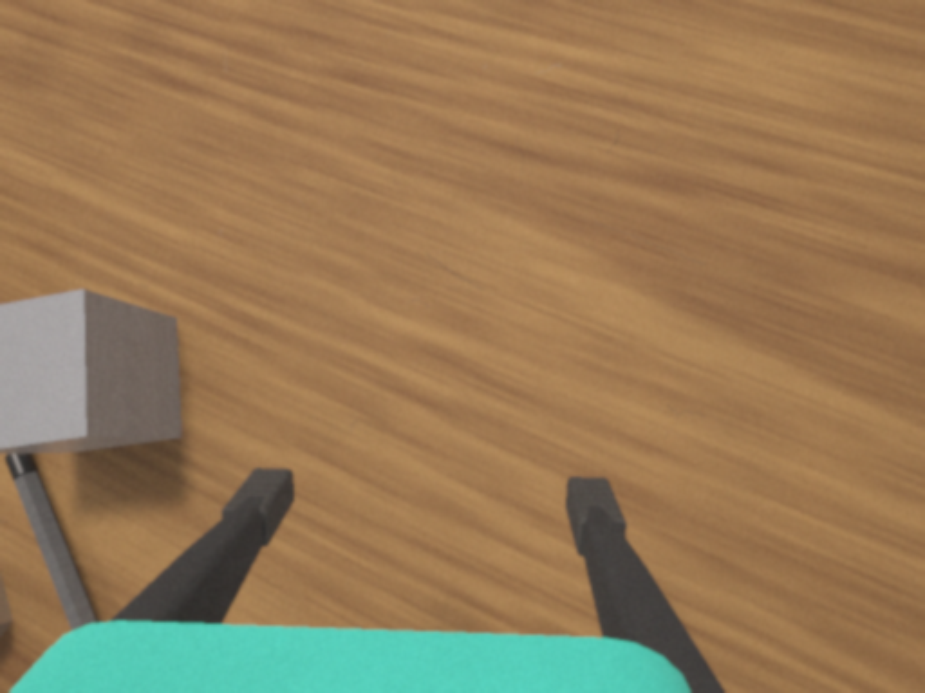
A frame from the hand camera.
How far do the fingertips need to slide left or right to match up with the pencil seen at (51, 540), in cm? My estimate is 16cm left.
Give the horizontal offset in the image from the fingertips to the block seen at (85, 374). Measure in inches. 5in left.
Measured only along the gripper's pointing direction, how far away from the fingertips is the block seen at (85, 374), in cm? About 7cm along the axis.
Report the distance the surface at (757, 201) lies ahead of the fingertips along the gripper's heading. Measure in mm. Looks like 110mm.
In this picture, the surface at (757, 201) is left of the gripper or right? Right, judging by the image.
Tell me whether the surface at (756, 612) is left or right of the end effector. For the surface at (756, 612), it's right.
